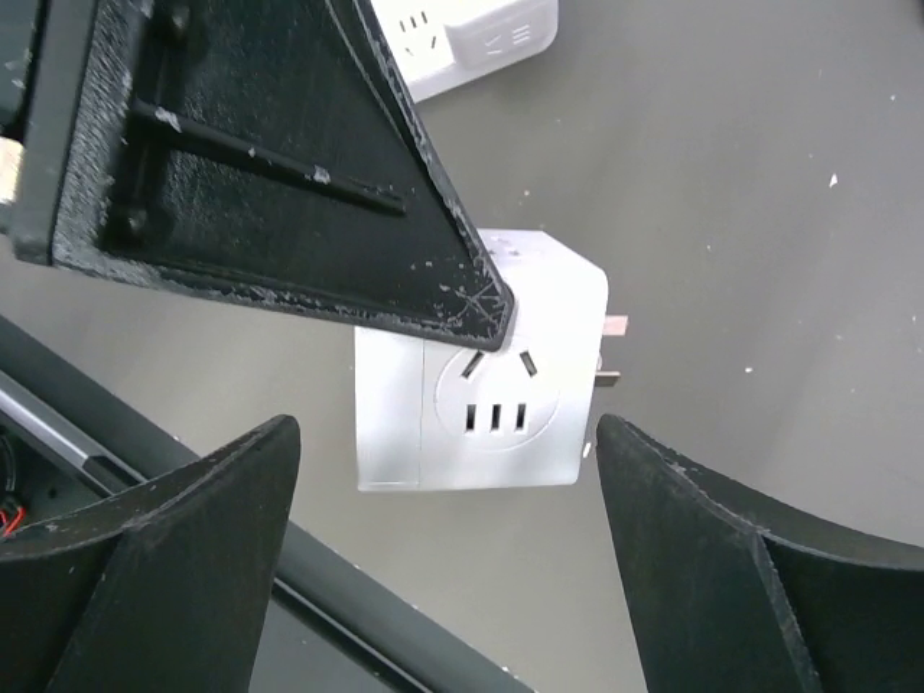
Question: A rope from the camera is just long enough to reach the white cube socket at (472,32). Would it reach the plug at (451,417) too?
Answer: yes

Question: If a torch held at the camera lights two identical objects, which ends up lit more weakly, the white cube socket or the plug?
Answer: the white cube socket

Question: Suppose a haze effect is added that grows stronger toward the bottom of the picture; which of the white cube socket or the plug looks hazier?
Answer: the plug

